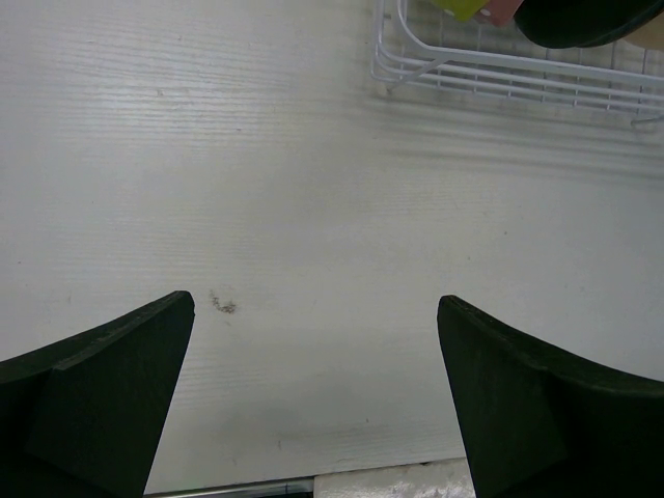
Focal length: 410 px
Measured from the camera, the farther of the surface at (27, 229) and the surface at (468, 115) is the surface at (468, 115).
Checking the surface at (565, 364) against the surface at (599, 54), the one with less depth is the surface at (565, 364).
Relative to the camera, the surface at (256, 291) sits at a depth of 12.0 in.
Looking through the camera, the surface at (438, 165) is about 12.8 in away.
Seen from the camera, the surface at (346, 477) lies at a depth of 12.9 in.
